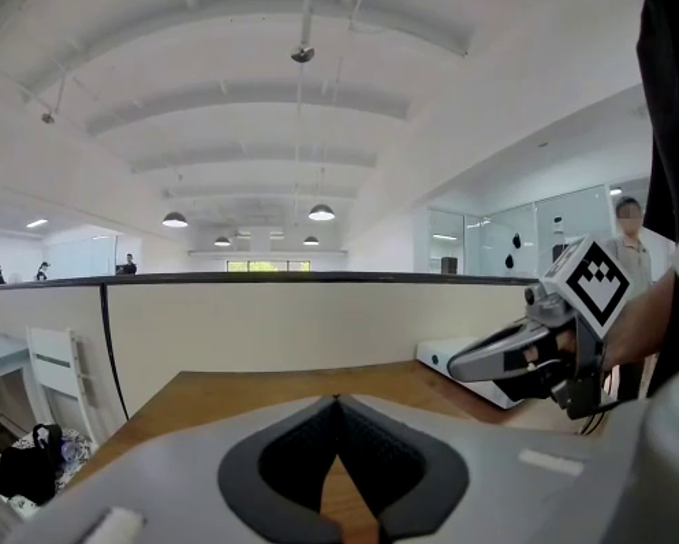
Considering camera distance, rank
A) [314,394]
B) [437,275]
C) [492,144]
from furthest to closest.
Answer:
[492,144] → [437,275] → [314,394]

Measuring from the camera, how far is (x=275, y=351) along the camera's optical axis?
0.532 meters

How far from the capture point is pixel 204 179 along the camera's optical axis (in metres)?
4.114

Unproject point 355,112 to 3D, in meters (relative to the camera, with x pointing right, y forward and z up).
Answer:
(0.273, 2.998, 2.636)

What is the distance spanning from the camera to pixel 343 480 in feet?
0.633

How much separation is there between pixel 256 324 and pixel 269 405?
22.7 centimetres

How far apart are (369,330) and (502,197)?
12.848 ft

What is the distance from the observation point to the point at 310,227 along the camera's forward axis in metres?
6.058

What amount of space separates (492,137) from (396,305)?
7.036ft

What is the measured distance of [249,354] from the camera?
516 mm

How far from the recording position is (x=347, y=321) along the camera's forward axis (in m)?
0.582

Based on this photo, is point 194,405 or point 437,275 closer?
point 194,405

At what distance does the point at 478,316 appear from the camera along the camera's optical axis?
2.266 ft

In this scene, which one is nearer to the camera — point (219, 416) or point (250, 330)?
point (219, 416)

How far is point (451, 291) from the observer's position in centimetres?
66.5

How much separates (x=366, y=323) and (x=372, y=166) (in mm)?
4538

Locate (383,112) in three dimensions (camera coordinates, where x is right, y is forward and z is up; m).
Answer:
(0.718, 2.979, 2.650)

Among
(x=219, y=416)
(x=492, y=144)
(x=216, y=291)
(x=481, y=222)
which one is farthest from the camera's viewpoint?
(x=481, y=222)

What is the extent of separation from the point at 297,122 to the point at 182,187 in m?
3.266

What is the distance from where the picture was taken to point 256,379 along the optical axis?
1.554ft

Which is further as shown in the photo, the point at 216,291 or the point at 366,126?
the point at 366,126

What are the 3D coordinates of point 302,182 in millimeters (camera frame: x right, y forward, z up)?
(-891, 4869, 2208)

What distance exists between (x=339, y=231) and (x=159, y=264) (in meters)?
5.034
